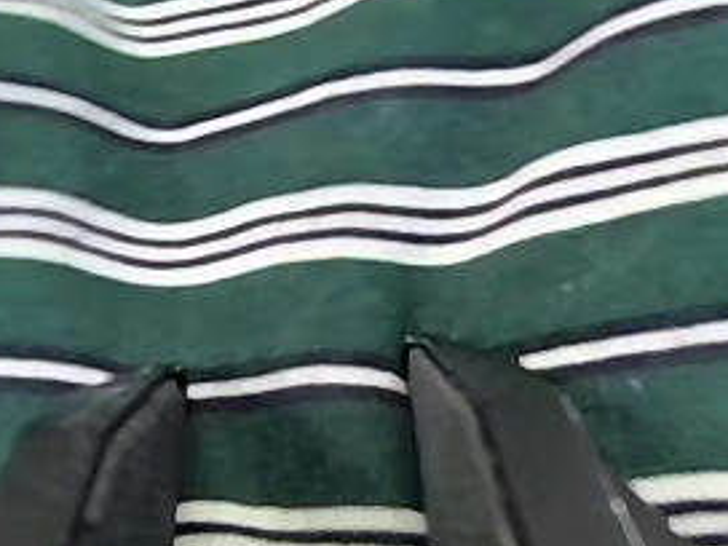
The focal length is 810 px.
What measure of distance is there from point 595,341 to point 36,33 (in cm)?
9.8

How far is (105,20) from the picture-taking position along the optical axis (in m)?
0.133

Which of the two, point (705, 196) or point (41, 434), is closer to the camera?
point (41, 434)

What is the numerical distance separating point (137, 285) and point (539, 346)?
51mm

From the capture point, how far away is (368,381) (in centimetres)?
9.2

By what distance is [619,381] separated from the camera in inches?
3.54

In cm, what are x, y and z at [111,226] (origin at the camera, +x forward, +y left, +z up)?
(11.1, 3.6, 0.7)

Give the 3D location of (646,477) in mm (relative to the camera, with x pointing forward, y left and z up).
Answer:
(84, -27, -20)

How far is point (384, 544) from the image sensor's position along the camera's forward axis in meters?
0.088

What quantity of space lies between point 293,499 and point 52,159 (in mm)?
64

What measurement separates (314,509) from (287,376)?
16mm

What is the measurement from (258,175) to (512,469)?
0.062 metres

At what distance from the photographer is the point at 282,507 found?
91mm

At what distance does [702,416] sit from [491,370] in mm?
24

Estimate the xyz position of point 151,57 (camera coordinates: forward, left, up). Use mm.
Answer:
(130, 34, 35)

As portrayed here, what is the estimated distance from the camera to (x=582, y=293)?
97mm

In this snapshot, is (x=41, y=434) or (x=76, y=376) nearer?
(x=41, y=434)

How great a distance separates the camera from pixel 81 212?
0.369ft

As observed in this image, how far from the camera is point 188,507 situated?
89 mm

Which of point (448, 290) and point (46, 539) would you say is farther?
point (448, 290)

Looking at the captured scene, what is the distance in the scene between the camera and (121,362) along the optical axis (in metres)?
0.099
